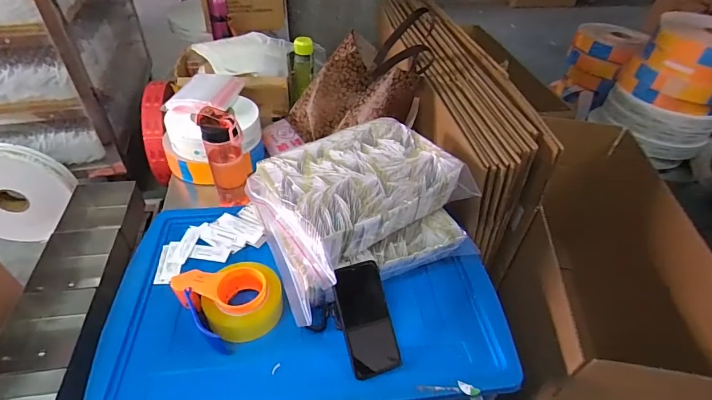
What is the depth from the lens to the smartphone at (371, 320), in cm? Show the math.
Opposite edges: (351, 265), (379, 374)
Actual size across the view ≈ 17.4 cm
Size in the image = √((379 - 351)² + (374 - 265)²) = 113 px
Focal length ≈ 390 px
Depth = focal length · actual size / size in the image = 390 · 17.4 / 113 = 60.1 cm
